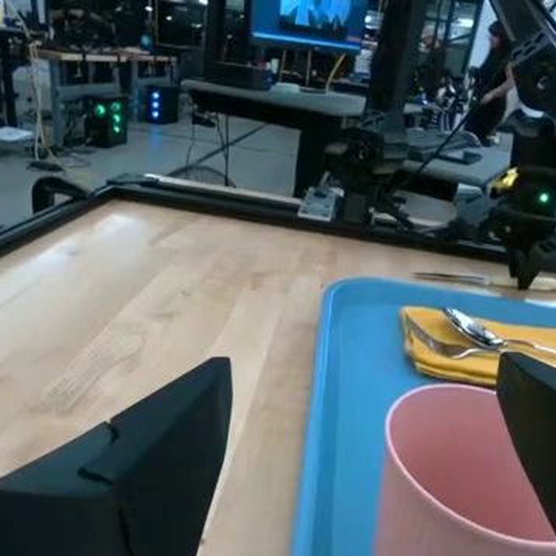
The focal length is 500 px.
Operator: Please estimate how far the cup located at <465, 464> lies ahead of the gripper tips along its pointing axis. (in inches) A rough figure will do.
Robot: Around 3 inches to go.
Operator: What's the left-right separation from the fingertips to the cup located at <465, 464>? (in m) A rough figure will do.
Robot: Around 0.06 meters right.
